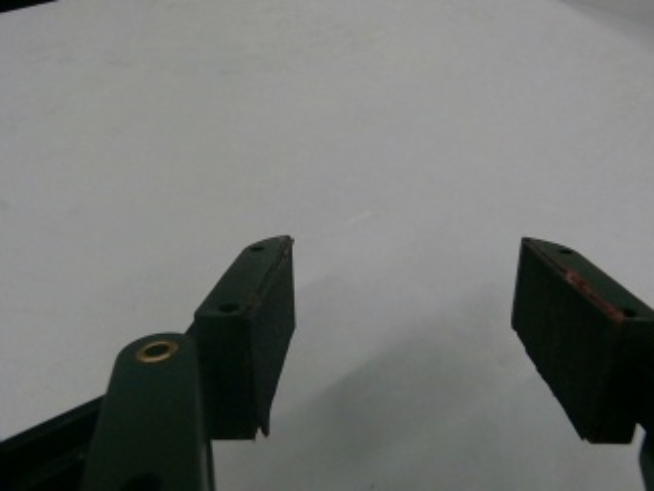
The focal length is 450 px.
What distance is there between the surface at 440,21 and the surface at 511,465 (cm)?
24.5cm
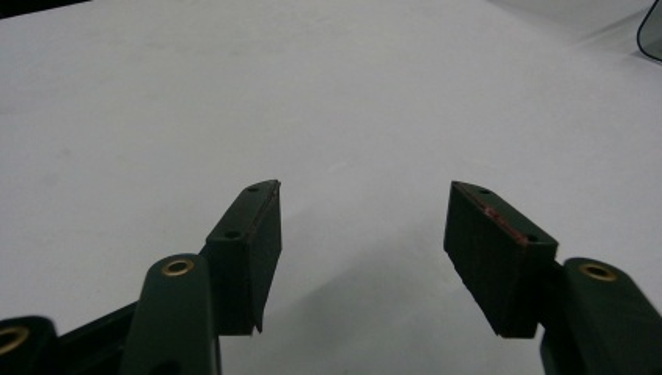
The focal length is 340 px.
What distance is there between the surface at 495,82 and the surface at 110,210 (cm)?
21.7cm
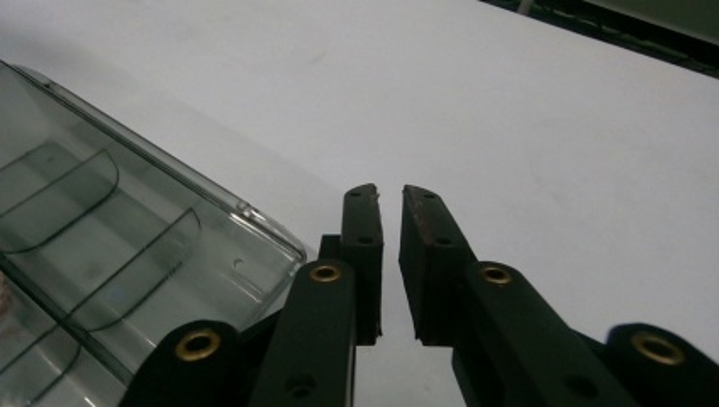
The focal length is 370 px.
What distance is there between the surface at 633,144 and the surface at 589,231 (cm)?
8.8cm
